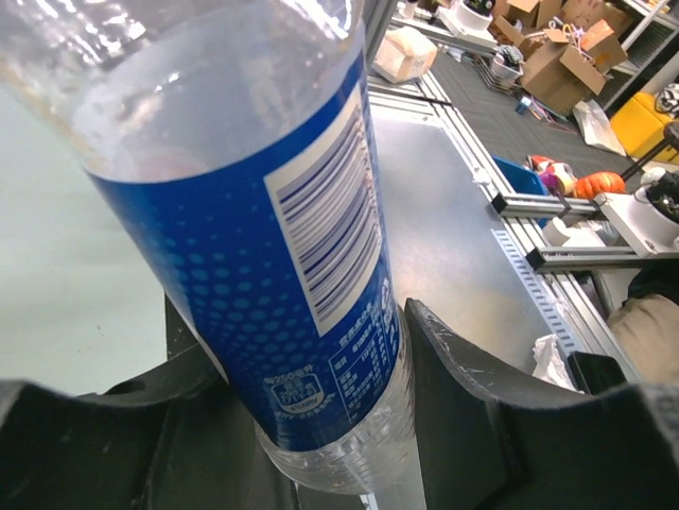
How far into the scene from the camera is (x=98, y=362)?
1.154ft

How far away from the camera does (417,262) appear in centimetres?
56.8

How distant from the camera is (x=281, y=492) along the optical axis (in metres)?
0.081

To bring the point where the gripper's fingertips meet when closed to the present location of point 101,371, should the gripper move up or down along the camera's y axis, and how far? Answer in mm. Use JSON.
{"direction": "down", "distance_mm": 78}

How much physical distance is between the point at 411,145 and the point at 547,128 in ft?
9.812

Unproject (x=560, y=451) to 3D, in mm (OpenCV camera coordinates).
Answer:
(16, 14, 31)

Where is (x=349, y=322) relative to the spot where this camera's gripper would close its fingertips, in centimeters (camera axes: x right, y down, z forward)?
(0.3, -0.5, -6.4)

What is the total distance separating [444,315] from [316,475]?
43.0cm

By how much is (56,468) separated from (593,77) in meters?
3.963

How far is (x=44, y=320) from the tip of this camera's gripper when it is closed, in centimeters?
33.3

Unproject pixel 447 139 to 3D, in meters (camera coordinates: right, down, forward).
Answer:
(0.207, -0.236, 0.823)

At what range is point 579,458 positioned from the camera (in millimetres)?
30

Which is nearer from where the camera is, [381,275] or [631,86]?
[381,275]

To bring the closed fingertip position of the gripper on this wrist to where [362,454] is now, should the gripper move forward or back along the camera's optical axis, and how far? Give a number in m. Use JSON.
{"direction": "back", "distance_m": 0.037}

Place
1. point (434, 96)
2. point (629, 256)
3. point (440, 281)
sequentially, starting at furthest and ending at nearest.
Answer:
point (434, 96) > point (629, 256) > point (440, 281)

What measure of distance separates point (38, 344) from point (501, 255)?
1.946 feet

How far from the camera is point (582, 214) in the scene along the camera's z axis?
0.799 m

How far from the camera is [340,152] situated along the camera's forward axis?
0.066 m

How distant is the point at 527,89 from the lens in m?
3.395

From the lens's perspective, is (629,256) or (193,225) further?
(629,256)

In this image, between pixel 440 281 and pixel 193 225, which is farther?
pixel 440 281

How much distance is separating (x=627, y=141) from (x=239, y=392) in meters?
4.245

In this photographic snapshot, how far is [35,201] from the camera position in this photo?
42.3 centimetres

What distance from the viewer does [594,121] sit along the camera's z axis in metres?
3.469

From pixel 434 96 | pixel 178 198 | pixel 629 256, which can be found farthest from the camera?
pixel 434 96

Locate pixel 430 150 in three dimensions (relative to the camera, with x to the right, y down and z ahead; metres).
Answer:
(0.162, -0.201, 0.772)
